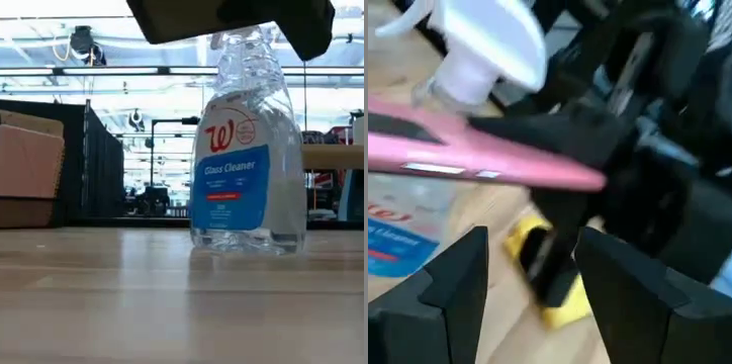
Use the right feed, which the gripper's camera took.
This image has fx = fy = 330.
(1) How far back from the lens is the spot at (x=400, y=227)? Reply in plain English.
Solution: The camera is 250 mm from the spot at (x=400, y=227).
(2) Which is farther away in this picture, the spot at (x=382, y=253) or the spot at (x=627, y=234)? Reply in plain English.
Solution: The more distant is the spot at (x=382, y=253).
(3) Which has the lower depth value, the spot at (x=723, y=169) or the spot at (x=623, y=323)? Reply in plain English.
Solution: It looks like the spot at (x=623, y=323) is nearer.
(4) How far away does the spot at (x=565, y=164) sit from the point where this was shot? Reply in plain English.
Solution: Looks like 169 mm.
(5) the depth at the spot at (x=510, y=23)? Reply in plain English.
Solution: About 169 mm from the camera.
